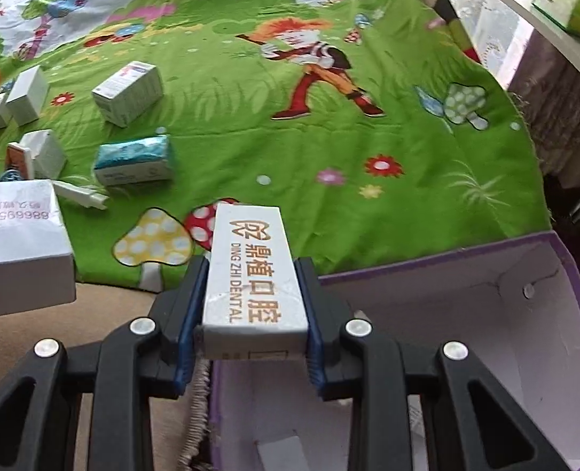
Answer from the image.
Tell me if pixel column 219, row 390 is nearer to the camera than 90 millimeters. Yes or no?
No.

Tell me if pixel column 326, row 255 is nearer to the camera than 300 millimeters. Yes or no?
Yes.

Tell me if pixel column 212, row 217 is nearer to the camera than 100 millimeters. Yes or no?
No.

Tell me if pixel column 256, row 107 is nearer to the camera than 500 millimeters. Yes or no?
Yes.

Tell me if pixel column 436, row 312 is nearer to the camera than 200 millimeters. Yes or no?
No.

